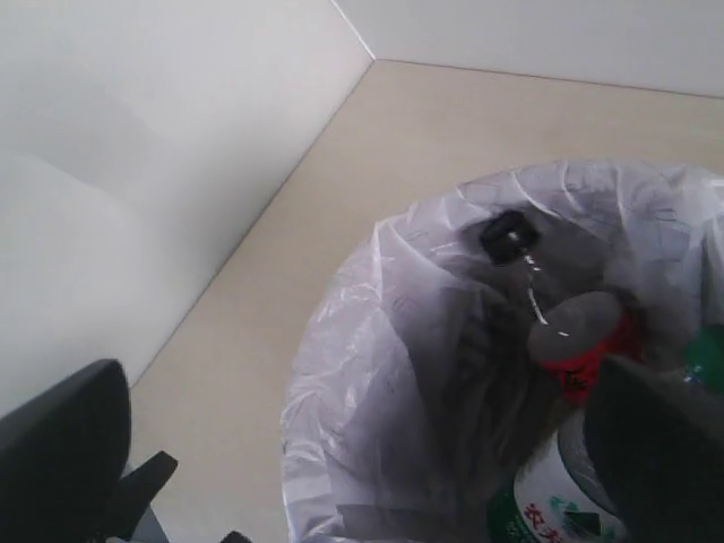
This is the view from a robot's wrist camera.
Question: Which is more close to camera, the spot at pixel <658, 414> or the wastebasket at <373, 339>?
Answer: Going with the spot at pixel <658, 414>.

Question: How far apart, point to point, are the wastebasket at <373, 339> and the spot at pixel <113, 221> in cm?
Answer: 47.5 centimetres or so.

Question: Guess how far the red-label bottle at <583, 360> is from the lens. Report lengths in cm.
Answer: The camera is 31.3 centimetres from the red-label bottle at <583, 360>.

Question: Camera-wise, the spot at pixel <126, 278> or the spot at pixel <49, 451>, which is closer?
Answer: the spot at pixel <49, 451>

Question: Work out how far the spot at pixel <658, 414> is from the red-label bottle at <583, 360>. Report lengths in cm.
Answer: 23.4 centimetres

